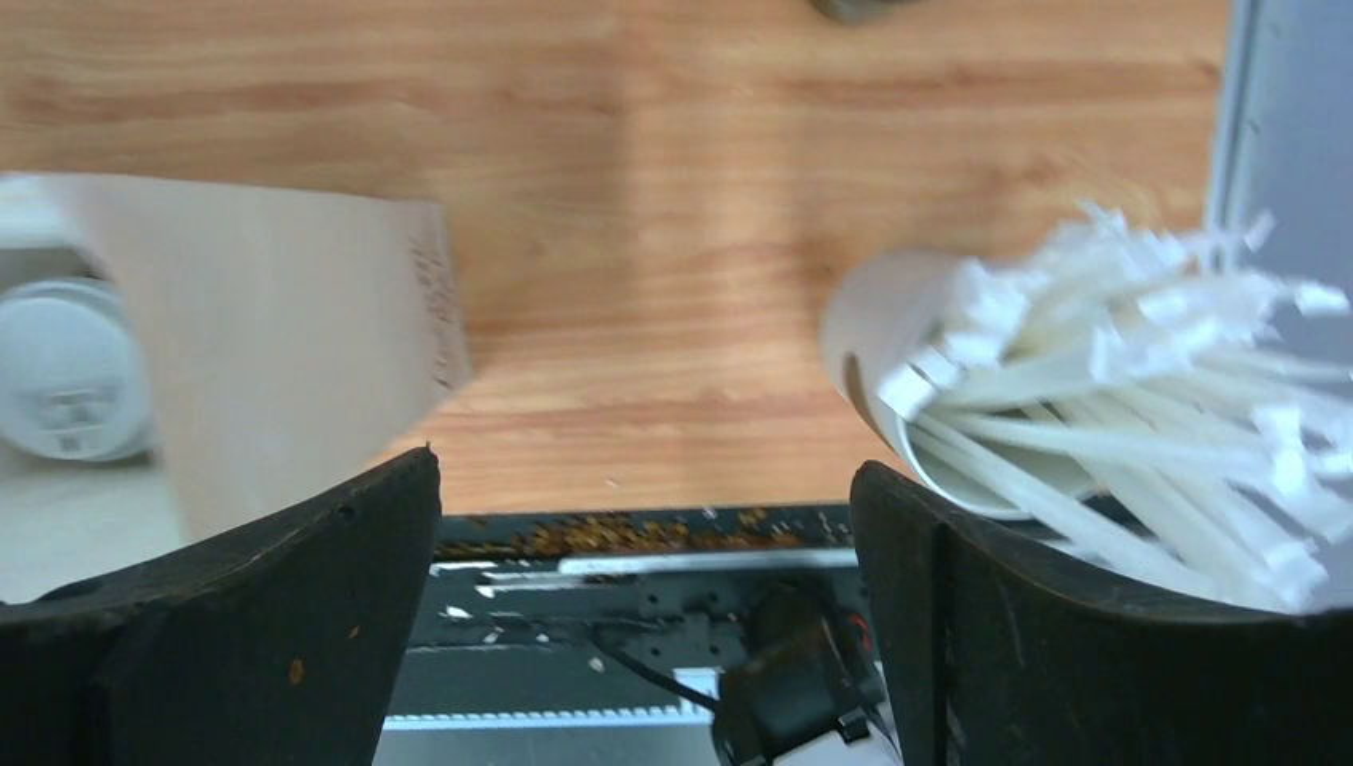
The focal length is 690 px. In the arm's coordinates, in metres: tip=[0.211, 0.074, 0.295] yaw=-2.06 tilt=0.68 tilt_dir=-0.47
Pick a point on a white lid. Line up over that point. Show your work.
White lid: at (72, 371)
Spot straight below the gripper: (671, 319)
Gap right in the image ~ -0.277 m
Gap up in the image ~ -0.008 m
Image right, in the arm's axes = (cos(yaw), sin(yaw)) = (cos(-2.06), sin(-2.06)) = (-0.470, -0.883)
Image up, in the arm's axes = (-sin(yaw), cos(yaw)) = (0.883, -0.470)
Move = gap right * image right + gap up * image up = -0.277 * (-0.470, -0.883) + (-0.008) * (0.883, -0.470) = (0.123, 0.248) m
Target = tip + move = (0.211, 0.074) + (0.123, 0.248) = (0.334, 0.322) m
Length of the move = sqrt(0.123**2 + 0.248**2) = 0.277 m
Lined up to begin with (within 0.02 m)? 0.277 >= 0.02, so no
